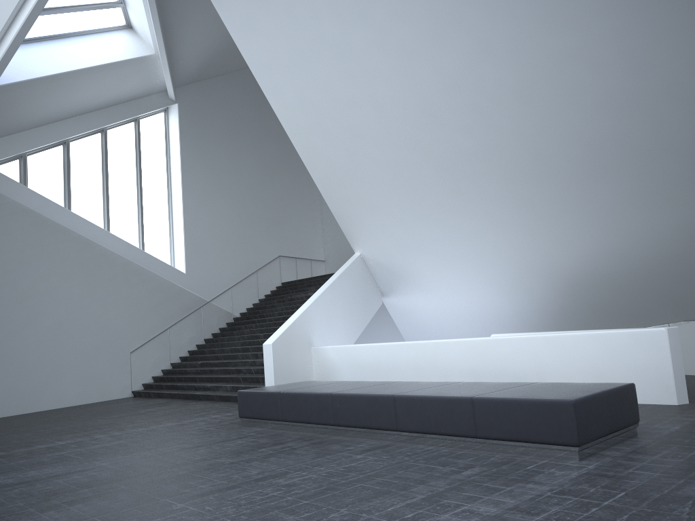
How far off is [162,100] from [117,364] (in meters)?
8.77

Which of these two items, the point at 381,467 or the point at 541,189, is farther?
the point at 541,189

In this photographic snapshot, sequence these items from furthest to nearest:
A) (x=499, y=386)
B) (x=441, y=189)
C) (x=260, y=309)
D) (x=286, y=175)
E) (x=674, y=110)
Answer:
(x=286, y=175) > (x=260, y=309) > (x=441, y=189) > (x=674, y=110) > (x=499, y=386)

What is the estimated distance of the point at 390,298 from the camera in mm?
19615

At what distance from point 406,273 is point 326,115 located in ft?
19.3

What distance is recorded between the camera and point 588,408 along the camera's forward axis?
5876 millimetres

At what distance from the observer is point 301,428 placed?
8.64 m

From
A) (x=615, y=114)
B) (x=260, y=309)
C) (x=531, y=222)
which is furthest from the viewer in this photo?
(x=260, y=309)

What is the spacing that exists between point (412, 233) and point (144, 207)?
9.24 meters

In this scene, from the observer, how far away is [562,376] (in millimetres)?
9733

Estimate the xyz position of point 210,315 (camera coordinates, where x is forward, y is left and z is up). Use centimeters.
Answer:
(2060, 470, -189)

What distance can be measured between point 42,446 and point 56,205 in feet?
28.7

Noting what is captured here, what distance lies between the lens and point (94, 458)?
25.7ft

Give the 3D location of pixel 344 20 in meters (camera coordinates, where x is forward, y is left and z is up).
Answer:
(10.77, 0.05, 4.31)

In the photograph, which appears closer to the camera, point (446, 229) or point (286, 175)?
point (446, 229)

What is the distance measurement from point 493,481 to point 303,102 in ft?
33.5

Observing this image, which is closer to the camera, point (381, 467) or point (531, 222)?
point (381, 467)

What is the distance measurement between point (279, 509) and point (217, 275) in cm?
1688

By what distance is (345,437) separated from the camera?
7891 mm

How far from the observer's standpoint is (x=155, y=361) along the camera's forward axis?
18.3m

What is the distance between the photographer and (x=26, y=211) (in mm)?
15419

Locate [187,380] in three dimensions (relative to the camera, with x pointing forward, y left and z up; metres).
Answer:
(16.62, 4.41, -3.31)

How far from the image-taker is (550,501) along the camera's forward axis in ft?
14.8
